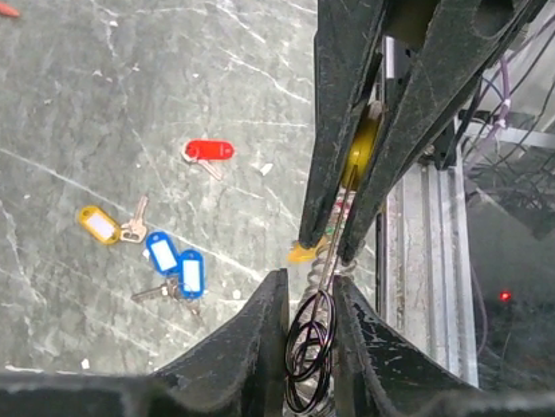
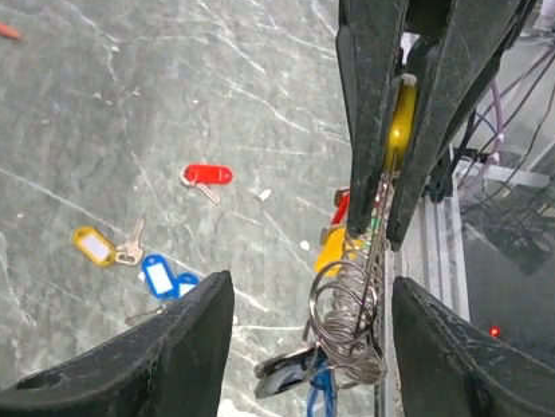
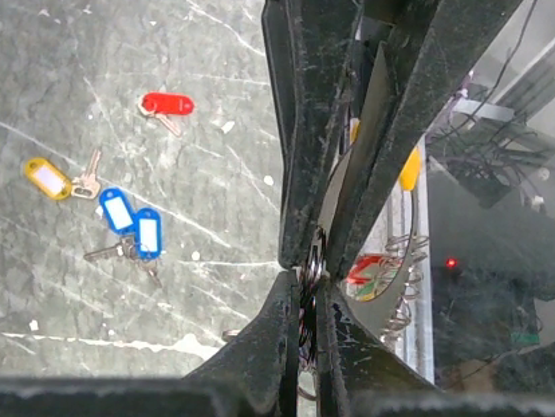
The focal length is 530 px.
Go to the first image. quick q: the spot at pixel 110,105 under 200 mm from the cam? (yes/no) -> no
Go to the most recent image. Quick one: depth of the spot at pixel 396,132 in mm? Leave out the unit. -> 112
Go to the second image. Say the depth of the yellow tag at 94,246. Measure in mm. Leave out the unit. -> 503
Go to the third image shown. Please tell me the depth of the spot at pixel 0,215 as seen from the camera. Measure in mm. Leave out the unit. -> 467
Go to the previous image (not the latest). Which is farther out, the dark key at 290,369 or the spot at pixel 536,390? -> dark key at 290,369
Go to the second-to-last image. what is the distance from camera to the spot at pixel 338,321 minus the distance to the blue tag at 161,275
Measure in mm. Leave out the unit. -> -352
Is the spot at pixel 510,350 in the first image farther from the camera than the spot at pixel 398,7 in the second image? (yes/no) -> yes
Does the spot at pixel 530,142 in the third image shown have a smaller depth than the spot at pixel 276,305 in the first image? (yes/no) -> no
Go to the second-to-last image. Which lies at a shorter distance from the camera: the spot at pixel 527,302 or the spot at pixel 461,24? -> spot at pixel 461,24
